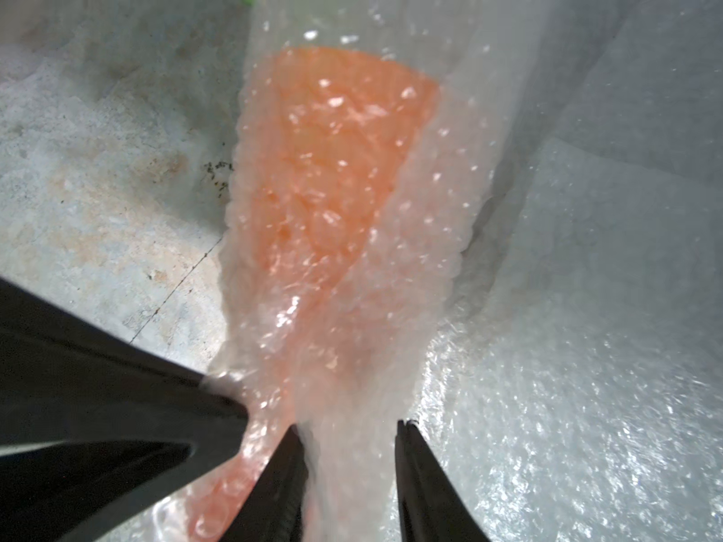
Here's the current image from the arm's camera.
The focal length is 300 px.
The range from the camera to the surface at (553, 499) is 6.8 inches.
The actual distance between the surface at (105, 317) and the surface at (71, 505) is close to 5.7 inches.
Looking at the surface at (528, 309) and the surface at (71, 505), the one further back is the surface at (528, 309).
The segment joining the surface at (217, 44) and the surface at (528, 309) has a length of 8.4 inches.
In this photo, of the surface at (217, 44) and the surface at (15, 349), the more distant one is the surface at (217, 44).
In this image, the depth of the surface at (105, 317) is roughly 6.8 inches.
